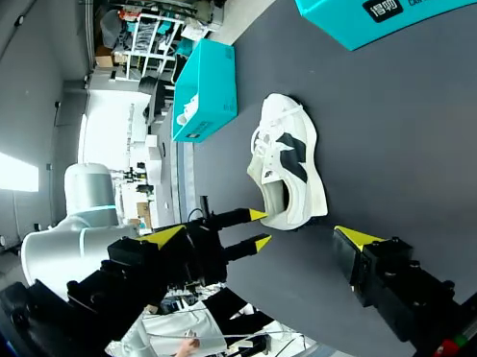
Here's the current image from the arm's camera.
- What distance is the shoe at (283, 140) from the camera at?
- 372 mm
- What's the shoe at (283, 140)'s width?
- 124 mm
